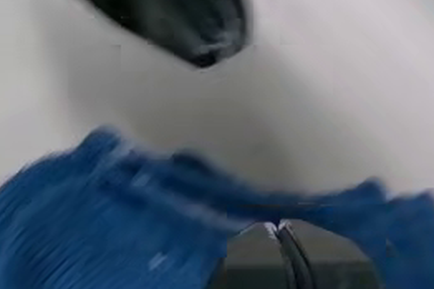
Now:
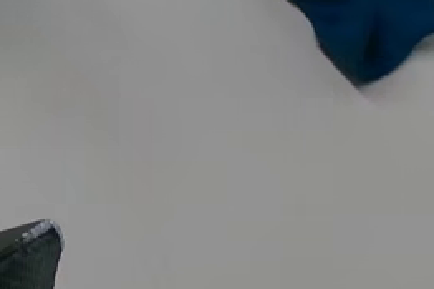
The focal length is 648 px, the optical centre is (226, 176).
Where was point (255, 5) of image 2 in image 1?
out of view
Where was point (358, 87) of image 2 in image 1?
out of view
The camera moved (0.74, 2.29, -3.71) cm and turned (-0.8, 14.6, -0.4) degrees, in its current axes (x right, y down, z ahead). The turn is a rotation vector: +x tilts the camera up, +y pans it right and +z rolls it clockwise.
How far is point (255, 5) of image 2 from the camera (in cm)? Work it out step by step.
Same point in image 1: out of view, so can't triangulate
Estimated depth ≈ 24.7 cm
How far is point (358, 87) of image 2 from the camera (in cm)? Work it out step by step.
Same point in image 1: out of view, so can't triangulate
Estimated depth ≈ 22.6 cm
